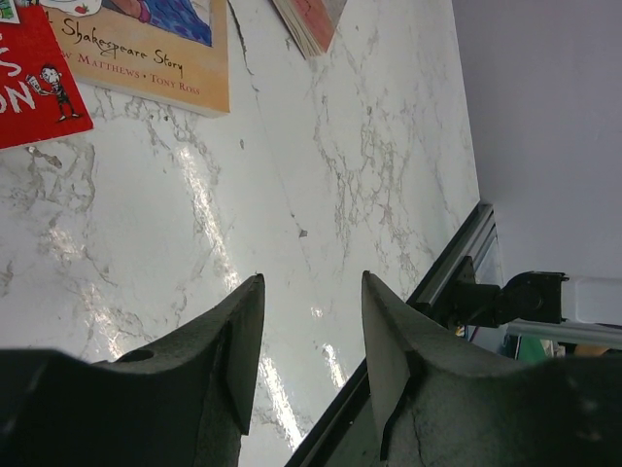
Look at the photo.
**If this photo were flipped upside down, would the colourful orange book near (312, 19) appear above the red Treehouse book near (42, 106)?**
no

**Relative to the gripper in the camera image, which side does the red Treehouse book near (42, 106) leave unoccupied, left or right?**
right

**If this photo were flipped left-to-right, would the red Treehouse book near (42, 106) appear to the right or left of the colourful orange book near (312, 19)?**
right

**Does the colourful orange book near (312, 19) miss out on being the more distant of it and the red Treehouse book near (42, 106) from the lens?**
no

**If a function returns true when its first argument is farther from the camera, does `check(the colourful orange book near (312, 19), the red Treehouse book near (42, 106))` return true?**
yes

